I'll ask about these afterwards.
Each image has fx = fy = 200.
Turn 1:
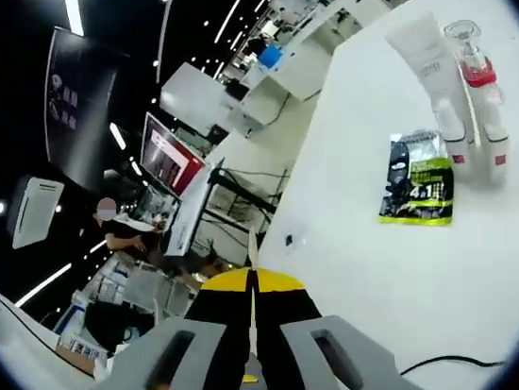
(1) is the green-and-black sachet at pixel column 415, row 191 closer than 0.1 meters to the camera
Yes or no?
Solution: No.
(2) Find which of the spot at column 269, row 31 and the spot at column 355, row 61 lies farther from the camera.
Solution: The spot at column 269, row 31.
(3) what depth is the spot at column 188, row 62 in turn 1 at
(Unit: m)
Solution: 4.25 meters.
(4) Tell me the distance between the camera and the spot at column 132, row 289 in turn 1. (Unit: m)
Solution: 1.72 meters.
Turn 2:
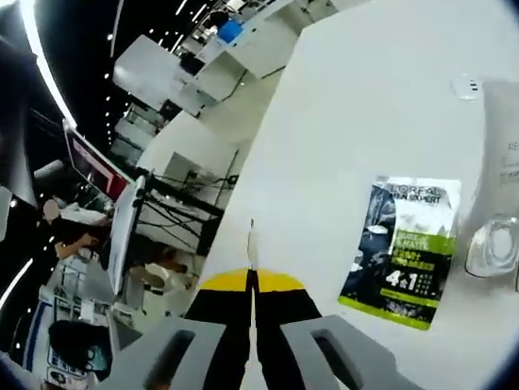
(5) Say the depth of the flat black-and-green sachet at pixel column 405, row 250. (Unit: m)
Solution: 0.17 meters.
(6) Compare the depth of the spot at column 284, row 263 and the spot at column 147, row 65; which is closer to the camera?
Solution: The spot at column 284, row 263.
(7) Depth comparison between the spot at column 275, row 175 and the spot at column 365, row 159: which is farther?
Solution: The spot at column 275, row 175.
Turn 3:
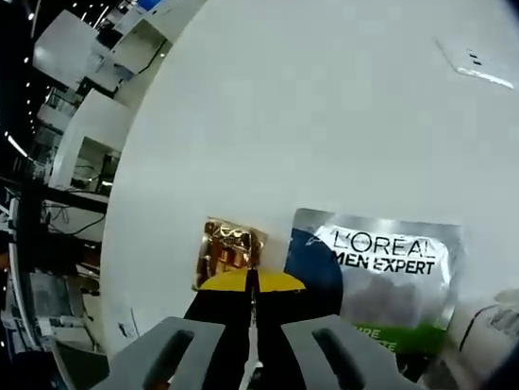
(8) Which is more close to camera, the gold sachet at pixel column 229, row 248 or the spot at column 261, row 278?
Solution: The spot at column 261, row 278.
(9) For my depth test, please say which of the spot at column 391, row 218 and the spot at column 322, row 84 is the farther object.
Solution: The spot at column 322, row 84.
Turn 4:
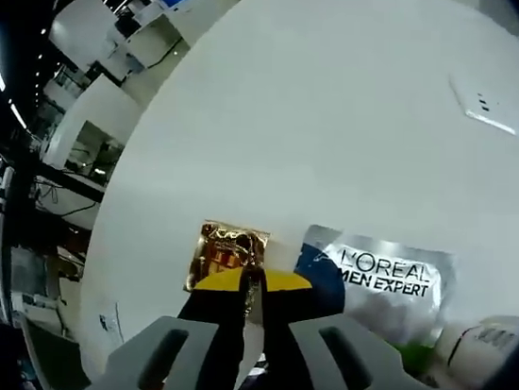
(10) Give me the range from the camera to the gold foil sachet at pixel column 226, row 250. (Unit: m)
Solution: 0.13 meters.
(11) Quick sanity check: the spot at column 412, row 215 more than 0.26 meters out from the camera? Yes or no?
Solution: No.
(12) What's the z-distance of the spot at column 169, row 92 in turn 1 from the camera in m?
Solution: 3.92 meters.
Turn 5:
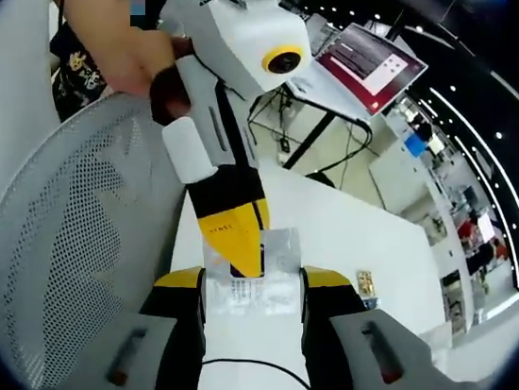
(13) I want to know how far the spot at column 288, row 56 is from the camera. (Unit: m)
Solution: 0.10 meters.
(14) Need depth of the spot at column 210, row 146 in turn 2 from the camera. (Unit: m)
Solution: 1.92 meters.
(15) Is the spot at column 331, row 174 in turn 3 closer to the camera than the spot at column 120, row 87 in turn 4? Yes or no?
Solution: Yes.
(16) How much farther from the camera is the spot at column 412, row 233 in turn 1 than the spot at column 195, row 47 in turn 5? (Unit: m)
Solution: 0.12 meters.
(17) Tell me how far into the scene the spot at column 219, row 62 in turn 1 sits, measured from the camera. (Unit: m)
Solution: 4.50 meters.
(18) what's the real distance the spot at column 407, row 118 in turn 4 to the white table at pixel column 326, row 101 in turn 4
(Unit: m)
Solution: 0.08 meters.
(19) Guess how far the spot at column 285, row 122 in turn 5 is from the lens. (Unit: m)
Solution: 2.04 meters.
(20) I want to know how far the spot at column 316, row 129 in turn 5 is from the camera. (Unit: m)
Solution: 0.70 meters.
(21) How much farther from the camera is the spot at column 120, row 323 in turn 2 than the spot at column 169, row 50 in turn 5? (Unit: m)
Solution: 0.47 meters.
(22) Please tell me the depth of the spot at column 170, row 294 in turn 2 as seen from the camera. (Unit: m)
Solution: 1.89 meters.
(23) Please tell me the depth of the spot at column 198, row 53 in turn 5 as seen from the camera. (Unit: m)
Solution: 0.09 meters.
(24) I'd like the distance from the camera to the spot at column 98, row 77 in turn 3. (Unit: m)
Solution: 2.45 meters.
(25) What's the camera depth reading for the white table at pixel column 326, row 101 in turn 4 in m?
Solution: 0.17 meters.
